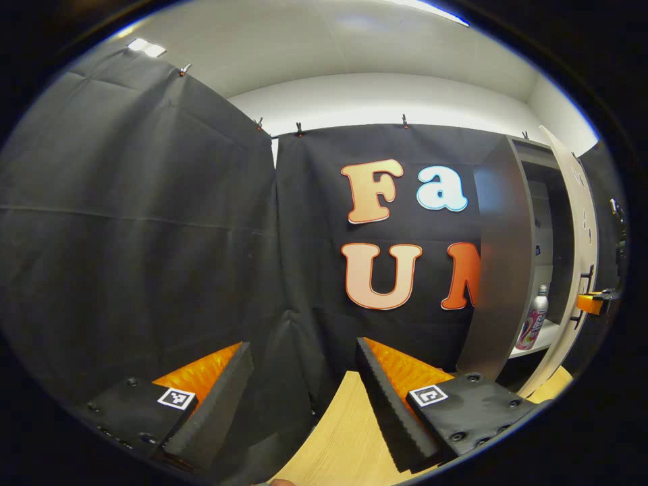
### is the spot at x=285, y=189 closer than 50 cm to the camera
no

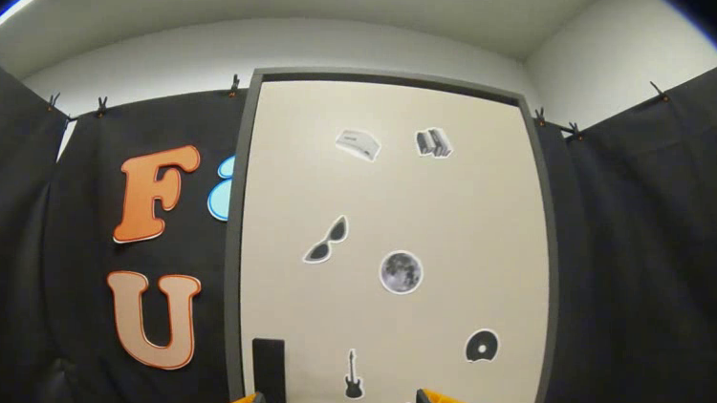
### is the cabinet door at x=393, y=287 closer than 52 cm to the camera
yes

